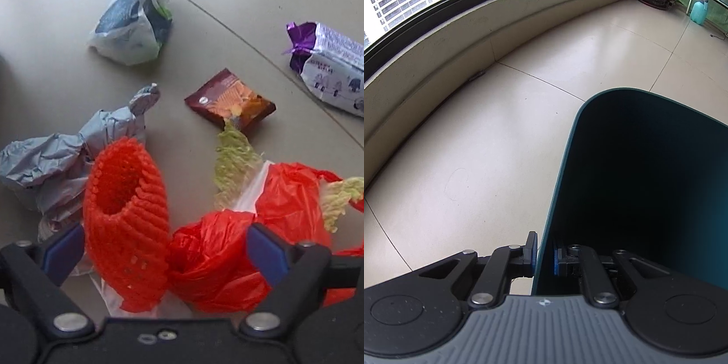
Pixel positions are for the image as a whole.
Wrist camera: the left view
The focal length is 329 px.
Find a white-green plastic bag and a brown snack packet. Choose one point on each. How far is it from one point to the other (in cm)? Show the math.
White-green plastic bag: at (136, 16), depth ≈ 23.8 cm
Brown snack packet: at (230, 101), depth ≈ 27.0 cm
Gap in the image plane ≈ 9.9 cm
Depth gap = 27.0 - 23.8 = 3.2 cm
Total distance = sqrt(gap in the image plane^2 + depth gap^2) = sqrt(9.9^2 + 3.2^2) = 10.4 cm
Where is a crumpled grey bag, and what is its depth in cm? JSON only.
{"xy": [62, 160], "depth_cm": 20.8}
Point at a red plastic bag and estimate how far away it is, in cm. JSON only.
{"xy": [292, 202], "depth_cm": 19.3}
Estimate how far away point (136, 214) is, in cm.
16.0
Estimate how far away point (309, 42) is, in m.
0.287
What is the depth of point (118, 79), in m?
0.286
